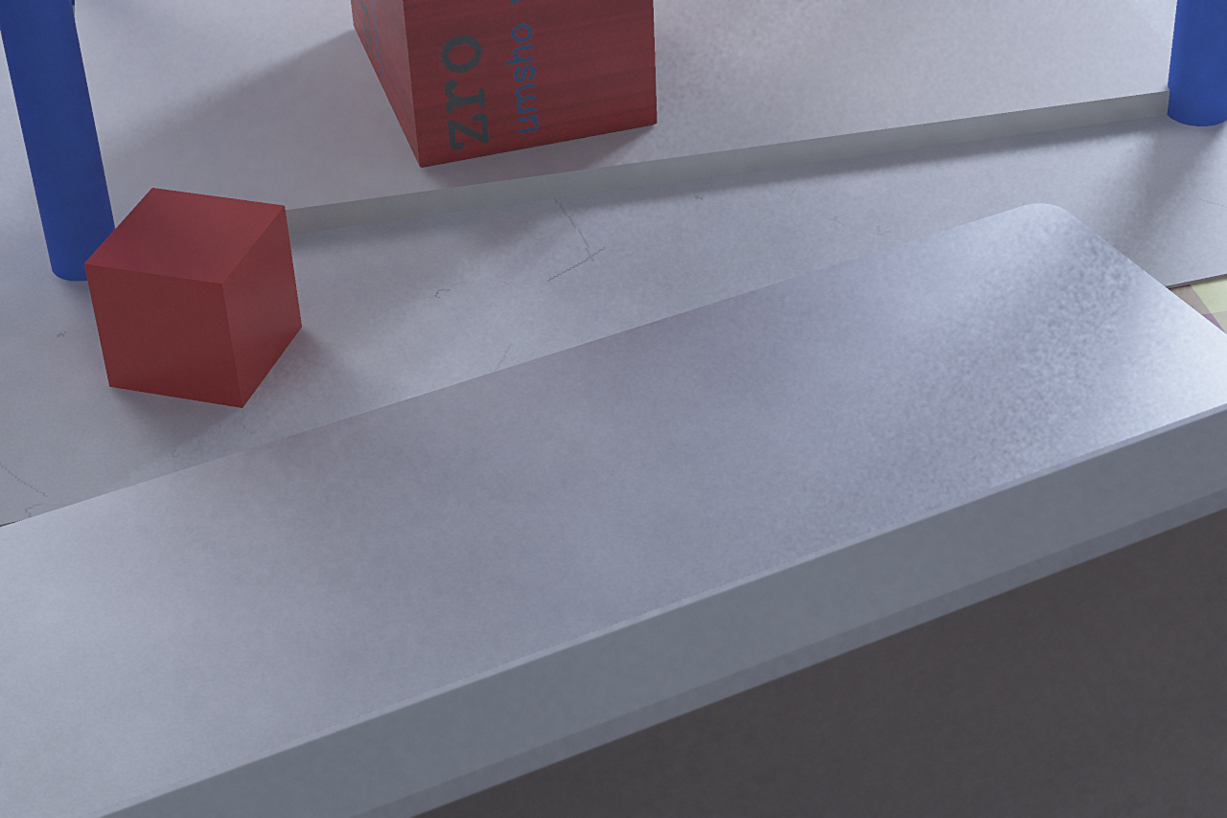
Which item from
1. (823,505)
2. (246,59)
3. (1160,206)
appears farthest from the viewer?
(246,59)

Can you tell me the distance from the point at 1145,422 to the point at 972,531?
360 mm

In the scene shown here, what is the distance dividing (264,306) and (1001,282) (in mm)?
175

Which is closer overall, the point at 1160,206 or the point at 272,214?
the point at 272,214

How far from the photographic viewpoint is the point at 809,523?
0.490m

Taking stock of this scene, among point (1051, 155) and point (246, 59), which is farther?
point (246, 59)

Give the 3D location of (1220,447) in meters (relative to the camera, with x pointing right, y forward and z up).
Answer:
(0.045, 0.172, -0.003)

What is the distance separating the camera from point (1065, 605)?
171 millimetres

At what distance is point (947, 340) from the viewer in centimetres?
54.1

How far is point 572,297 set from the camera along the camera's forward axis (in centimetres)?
58.4

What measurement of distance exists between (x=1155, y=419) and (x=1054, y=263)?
0.065m

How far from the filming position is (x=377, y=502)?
50.1cm

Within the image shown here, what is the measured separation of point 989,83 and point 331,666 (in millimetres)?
283

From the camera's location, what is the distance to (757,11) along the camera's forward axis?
2.259 feet

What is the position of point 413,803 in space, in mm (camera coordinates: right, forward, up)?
(-13, 149, -25)

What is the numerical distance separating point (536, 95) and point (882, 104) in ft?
0.315

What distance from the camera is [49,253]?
599 mm

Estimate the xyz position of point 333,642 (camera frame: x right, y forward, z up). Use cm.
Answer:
(-5.6, 46.6, -4.6)

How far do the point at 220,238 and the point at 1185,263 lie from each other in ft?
0.778

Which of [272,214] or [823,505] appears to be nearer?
[823,505]

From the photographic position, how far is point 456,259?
0.600 metres

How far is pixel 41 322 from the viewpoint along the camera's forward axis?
58.4 cm

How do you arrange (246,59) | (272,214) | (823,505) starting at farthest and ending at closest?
1. (246,59)
2. (272,214)
3. (823,505)
